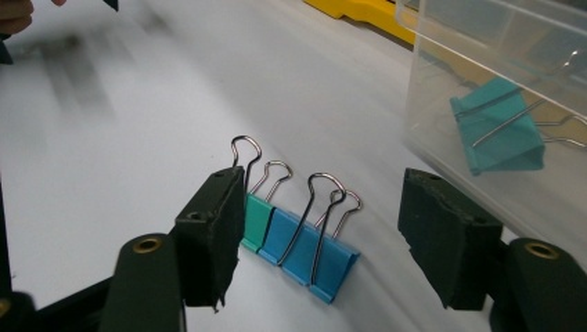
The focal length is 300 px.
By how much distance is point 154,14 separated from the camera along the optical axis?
31.7cm

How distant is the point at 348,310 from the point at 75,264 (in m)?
0.152

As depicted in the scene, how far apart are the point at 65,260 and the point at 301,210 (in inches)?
5.44

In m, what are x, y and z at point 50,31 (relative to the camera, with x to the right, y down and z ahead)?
(-0.270, -0.150, 0.333)

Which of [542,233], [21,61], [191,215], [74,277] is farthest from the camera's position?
[21,61]

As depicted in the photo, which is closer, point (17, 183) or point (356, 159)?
point (356, 159)

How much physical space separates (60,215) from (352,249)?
0.183m

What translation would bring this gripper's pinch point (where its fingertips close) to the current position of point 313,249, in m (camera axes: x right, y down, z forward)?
(0.000, 0.031, 0.023)

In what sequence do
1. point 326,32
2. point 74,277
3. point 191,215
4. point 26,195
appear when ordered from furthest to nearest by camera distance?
point 326,32 → point 26,195 → point 74,277 → point 191,215

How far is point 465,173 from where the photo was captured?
161 mm

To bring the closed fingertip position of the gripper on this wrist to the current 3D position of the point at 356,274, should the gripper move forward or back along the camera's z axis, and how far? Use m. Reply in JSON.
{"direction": "forward", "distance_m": 0.030}

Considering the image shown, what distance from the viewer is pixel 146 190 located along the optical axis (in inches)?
7.49

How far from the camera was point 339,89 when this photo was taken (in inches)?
8.30

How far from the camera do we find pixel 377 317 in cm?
13.1

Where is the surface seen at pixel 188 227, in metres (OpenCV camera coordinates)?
(-0.023, 0.014, 0.068)

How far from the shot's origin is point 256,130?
7.98 inches

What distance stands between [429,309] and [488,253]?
0.075 metres

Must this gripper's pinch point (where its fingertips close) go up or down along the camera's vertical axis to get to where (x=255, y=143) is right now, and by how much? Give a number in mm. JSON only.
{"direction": "up", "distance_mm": 21}

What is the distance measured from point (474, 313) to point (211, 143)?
170 millimetres

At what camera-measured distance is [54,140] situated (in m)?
0.232

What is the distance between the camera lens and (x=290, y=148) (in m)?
0.190

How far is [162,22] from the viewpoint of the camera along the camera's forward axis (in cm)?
30.4

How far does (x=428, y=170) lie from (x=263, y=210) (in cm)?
9.3

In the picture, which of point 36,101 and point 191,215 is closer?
point 191,215

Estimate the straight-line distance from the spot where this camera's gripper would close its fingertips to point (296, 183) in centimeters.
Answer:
6.3

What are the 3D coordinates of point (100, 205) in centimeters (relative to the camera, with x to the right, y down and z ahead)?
(-12.2, 2.5, 19.0)

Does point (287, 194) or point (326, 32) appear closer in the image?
point (287, 194)
